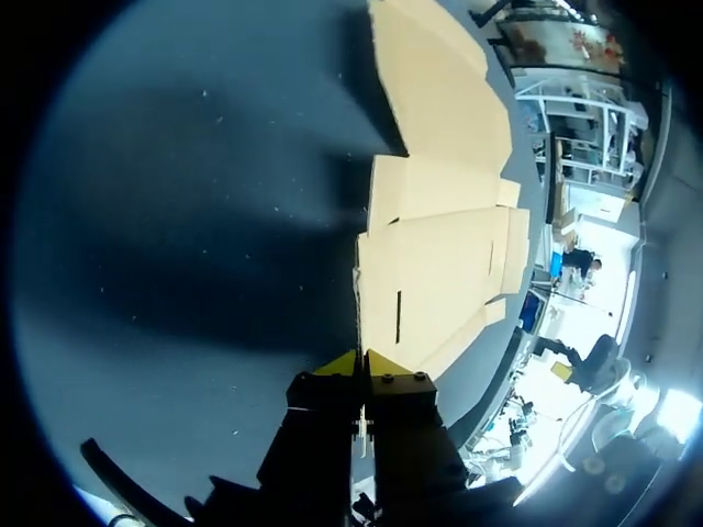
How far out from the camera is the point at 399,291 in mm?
150

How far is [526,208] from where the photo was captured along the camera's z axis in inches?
14.93

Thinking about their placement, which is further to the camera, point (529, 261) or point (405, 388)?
point (529, 261)

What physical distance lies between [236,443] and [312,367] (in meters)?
0.079

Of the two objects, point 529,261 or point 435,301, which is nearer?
point 435,301

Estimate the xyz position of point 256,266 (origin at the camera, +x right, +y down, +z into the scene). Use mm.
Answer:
(-46, -2, 94)

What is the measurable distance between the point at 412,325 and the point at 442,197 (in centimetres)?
10.1

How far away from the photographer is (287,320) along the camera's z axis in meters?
0.110

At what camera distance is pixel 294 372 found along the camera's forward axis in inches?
4.72

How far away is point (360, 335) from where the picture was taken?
13.2 centimetres

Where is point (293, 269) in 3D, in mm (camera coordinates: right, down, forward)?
(-32, -1, 106)

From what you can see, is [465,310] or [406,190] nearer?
[406,190]

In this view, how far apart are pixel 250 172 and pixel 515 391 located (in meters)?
4.676

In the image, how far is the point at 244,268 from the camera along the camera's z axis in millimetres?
90

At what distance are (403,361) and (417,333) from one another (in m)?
0.027

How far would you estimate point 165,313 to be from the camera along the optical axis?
0.229ft

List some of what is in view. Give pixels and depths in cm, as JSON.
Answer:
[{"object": "box", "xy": [439, 276], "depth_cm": 18.2}]

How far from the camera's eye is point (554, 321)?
305.6 cm
